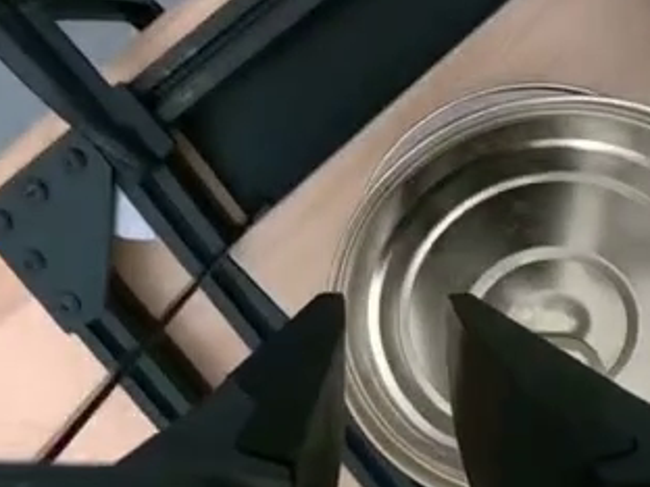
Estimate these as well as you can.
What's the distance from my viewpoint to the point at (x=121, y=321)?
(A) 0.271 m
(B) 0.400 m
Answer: (A)
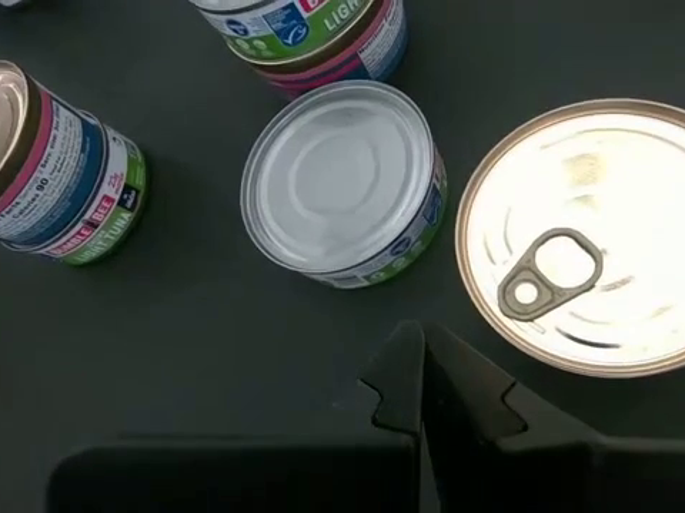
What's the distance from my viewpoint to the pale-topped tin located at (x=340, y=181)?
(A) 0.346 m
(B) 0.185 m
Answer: (B)
